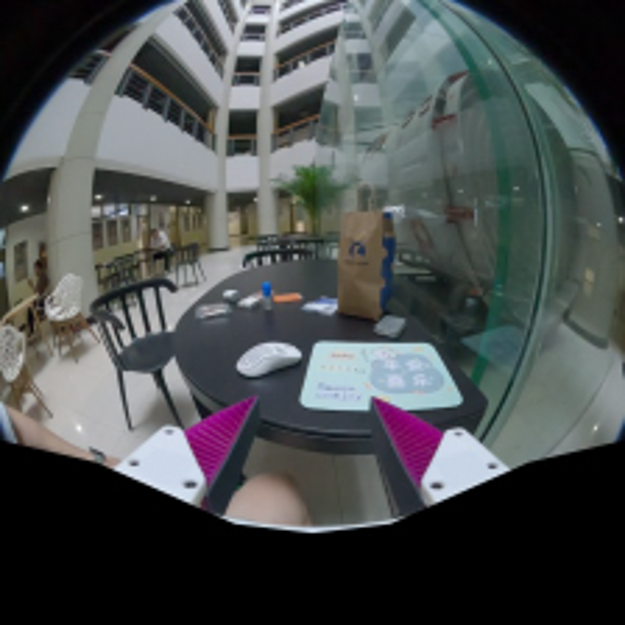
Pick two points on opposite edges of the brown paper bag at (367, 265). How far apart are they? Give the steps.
Real span ≈ 14.1 cm
Endpoints: (339, 265), (392, 265)
Apparent span = 392 - 339 = 53 px
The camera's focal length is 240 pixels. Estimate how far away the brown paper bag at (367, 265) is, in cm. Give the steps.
Distance from the camera = focal length * real span / apparent span = 240 * 14.1 / 53 = 63.8 cm
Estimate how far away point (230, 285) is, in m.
1.053
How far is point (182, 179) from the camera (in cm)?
496.2
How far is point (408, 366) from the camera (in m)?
0.427
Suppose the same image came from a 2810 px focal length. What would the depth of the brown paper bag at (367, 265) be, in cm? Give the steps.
Distance from the camera = focal length * real span / apparent span = 2810 * 14.1 / 53 = 747.6 cm
